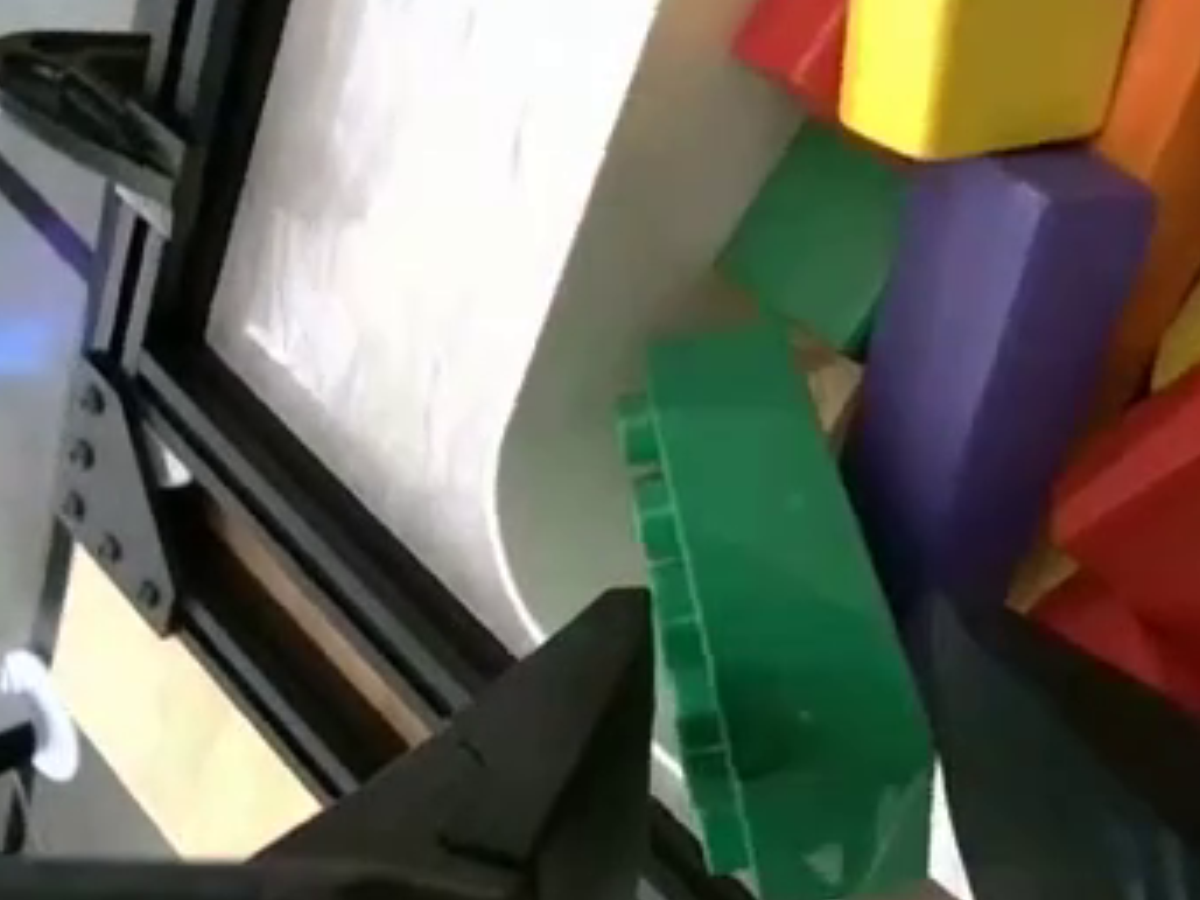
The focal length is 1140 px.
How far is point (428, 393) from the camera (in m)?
0.269
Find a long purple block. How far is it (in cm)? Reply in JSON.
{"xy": [1033, 218], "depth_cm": 11.3}
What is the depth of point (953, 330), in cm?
12.7
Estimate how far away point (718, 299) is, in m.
0.155
